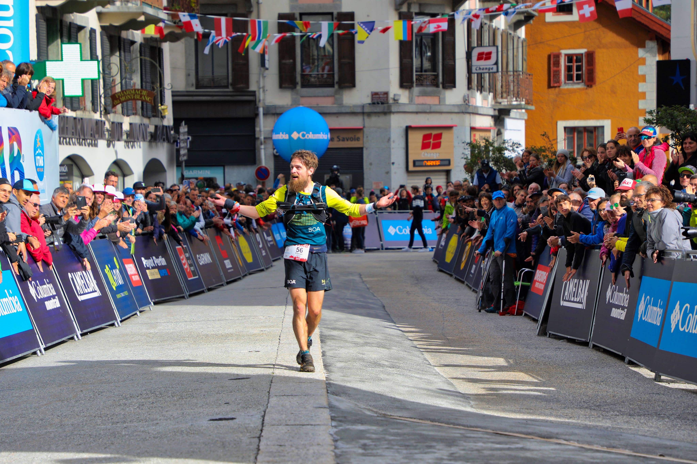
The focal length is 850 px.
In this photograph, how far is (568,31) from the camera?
4122 cm

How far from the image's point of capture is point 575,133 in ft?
136

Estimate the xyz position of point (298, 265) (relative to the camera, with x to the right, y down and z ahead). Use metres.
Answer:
(-0.44, 0.30, 7.51)

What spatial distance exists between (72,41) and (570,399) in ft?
62.1

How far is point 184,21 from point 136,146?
5.30 meters

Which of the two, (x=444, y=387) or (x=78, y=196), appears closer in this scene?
(x=444, y=387)

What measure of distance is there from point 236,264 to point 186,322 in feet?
24.9

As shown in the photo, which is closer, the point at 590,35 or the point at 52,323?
the point at 52,323

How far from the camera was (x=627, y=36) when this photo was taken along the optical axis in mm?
41000

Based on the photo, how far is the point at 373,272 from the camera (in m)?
20.5

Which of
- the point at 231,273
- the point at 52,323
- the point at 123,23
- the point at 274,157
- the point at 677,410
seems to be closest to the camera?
the point at 677,410

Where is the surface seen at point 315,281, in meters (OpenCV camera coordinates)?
(-0.29, 0.43, 7.52)

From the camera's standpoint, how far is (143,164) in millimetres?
27547

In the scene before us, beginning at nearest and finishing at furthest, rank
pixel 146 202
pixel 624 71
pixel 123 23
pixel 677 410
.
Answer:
pixel 677 410 → pixel 146 202 → pixel 123 23 → pixel 624 71

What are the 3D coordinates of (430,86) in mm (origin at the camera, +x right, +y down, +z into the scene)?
(3411, -6030, 35250)

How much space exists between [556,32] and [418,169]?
1228cm

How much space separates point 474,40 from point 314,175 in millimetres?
9480

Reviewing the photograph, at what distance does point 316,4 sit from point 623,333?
27930 mm

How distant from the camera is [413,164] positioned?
113 feet

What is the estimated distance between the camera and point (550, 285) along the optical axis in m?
11.7

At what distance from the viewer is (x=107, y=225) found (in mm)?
11672

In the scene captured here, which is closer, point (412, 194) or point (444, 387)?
point (444, 387)

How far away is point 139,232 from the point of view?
46.4 feet
